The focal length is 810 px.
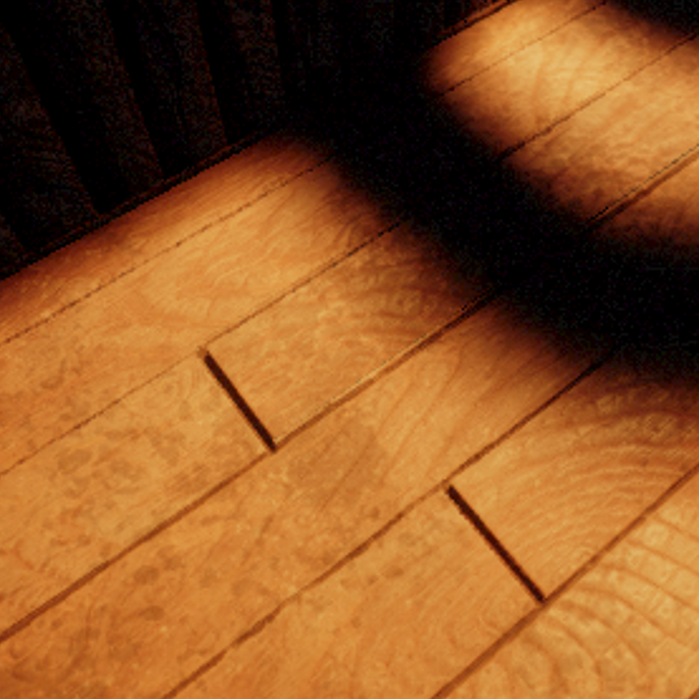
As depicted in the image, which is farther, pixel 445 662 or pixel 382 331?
pixel 382 331

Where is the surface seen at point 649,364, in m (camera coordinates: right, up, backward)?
(0.57, -0.03, -1.49)

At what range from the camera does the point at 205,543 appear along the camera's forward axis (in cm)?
137

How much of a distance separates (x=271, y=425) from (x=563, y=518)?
535 millimetres

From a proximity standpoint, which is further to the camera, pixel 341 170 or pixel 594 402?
pixel 341 170

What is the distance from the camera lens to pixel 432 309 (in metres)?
1.57

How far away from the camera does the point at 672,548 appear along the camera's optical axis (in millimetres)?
1321

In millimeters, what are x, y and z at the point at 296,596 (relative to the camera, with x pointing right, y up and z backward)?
(-80, -393, -1319)

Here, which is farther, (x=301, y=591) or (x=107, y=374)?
(x=107, y=374)

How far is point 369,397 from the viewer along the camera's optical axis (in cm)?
149

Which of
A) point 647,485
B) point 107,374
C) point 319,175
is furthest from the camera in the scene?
point 319,175

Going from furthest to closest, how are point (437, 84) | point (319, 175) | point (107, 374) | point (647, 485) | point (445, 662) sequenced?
1. point (437, 84)
2. point (319, 175)
3. point (107, 374)
4. point (647, 485)
5. point (445, 662)

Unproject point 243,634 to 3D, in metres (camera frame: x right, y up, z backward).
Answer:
(-0.16, -0.44, -1.30)

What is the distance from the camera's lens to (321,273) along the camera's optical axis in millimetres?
1623

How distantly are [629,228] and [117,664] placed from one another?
125 centimetres

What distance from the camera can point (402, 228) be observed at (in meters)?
1.67

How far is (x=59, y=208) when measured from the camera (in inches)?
63.5

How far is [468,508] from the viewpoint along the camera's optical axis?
1.37 metres

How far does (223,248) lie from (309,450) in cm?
49

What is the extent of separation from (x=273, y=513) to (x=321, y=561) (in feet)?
0.38

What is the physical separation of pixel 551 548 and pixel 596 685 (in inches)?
8.4

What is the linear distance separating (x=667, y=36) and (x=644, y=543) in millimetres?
1289

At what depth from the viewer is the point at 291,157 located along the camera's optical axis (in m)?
1.79
